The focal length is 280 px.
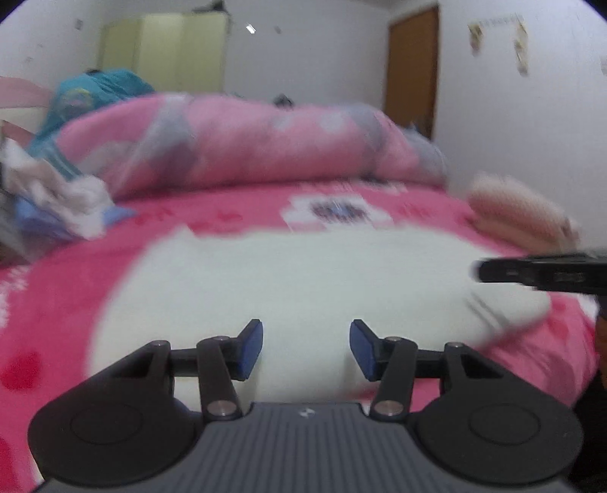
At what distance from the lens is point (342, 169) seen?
0.827 metres

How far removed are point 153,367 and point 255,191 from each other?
64.3cm

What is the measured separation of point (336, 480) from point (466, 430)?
31 millimetres

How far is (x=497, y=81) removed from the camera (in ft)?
3.904

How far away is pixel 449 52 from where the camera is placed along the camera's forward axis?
4.882 ft

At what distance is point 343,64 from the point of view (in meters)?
2.223

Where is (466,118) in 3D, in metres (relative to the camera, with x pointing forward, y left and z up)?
(1.543, -1.110, 0.983)

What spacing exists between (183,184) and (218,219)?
22.0 centimetres

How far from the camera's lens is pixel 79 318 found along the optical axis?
205 mm

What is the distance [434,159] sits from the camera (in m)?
0.996

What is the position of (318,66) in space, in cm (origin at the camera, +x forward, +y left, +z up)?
(219.5, -12.2, 181.5)

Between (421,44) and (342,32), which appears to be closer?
(421,44)

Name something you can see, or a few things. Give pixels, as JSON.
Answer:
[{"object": "wall", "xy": [523, 49]}]

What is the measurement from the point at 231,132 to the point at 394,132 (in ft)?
2.033

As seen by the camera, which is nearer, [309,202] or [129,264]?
[129,264]

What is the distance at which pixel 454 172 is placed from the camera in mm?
1770

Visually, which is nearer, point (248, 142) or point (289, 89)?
point (248, 142)

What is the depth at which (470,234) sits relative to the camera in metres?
0.555
